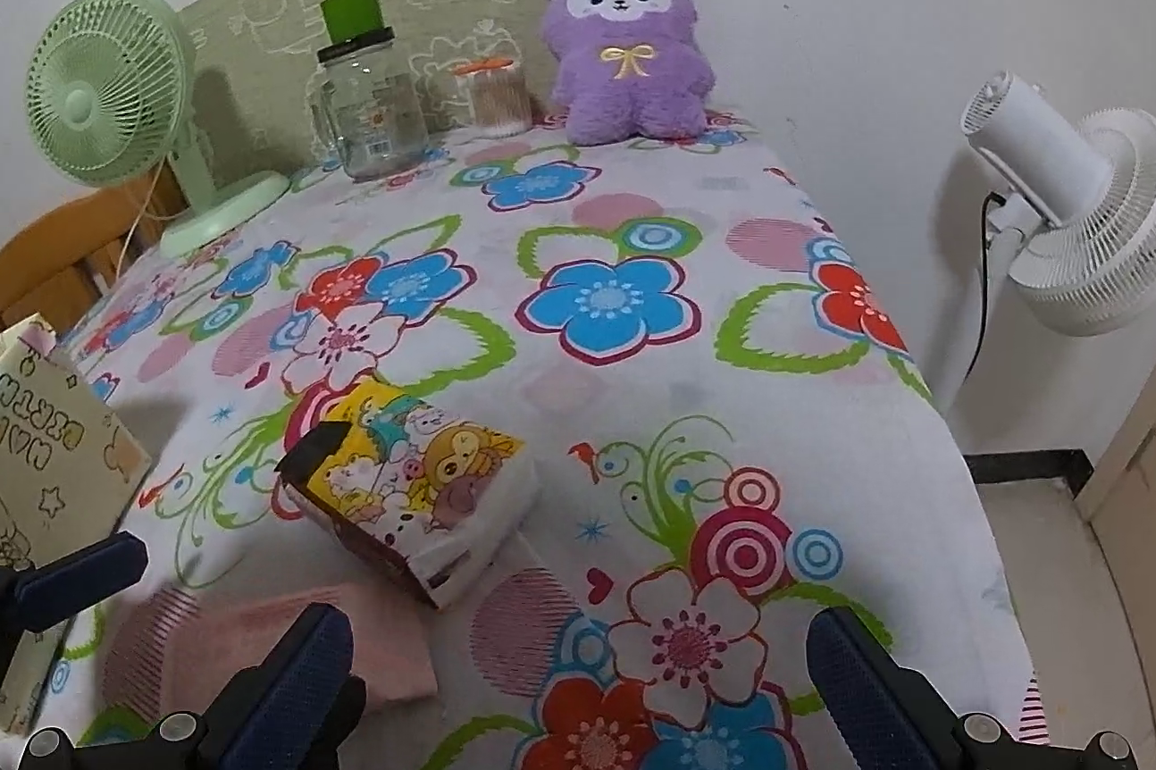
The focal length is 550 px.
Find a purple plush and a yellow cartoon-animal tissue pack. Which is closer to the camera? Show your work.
Purple plush: at (619, 24), depth ≈ 35.1 cm
Yellow cartoon-animal tissue pack: at (411, 483), depth ≈ 15.0 cm
Comparison: 15.0 < 35.1
Closer: yellow cartoon-animal tissue pack
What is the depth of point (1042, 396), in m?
0.75
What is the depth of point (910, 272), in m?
0.61
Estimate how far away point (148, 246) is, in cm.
61.0
